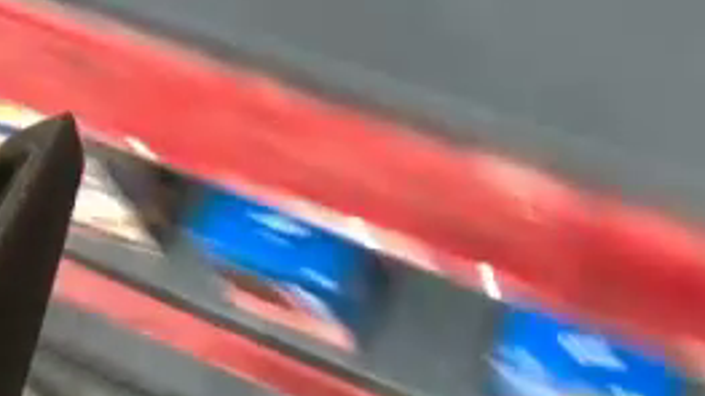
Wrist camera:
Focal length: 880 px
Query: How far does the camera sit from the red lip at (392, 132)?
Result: 9.3 inches
